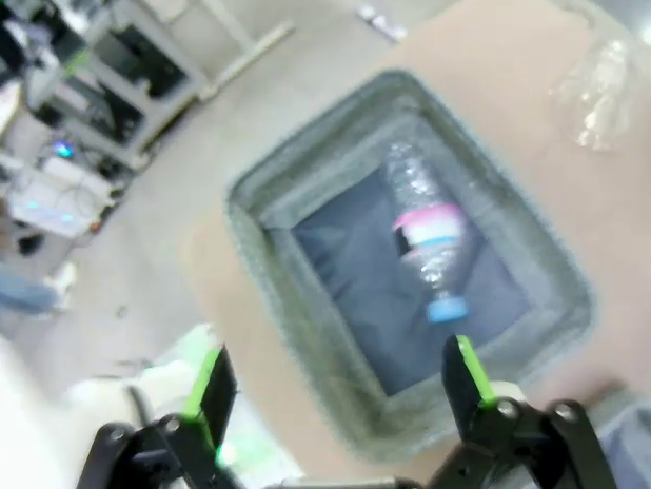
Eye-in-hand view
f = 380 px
Query: So how far is pixel (x=253, y=125) from pixel (x=154, y=332) (metres)?
Result: 1.04 m.
Query: pixel (x=253, y=125) or pixel (x=304, y=262) nearer to camera
Result: Pixel (x=304, y=262).
Query: Say the depth of pixel (x=89, y=118). Measure in metres.
Result: 1.67 m.
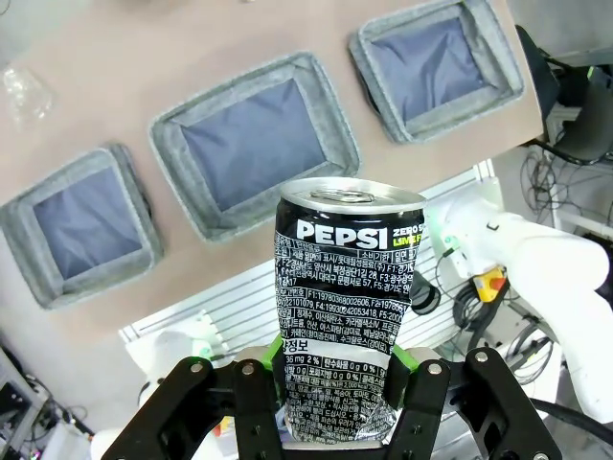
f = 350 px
Query: So how far is the crushed black-silver can near (x=348, y=287) from pixel (x=23, y=225) (metres)?
Result: 0.70 m.
Query: the crushed black-silver can near (x=348, y=287) or pixel (x=528, y=234) nearer to camera
Result: The crushed black-silver can near (x=348, y=287).
Query: Say the depth of pixel (x=597, y=116). Measure in metres.
Result: 0.90 m.
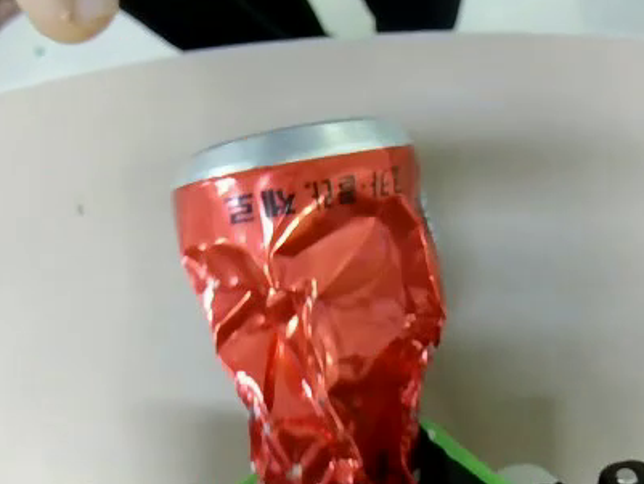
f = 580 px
Query: So how far is pixel (x=628, y=454) from the can near (x=318, y=349) (metres)?
Result: 0.11 m.
Query: pixel (x=10, y=127) or the can near (x=318, y=349) nearer to camera
Result: The can near (x=318, y=349).
Query: Say the depth of pixel (x=628, y=454). Measure in metres.
Result: 0.15 m.
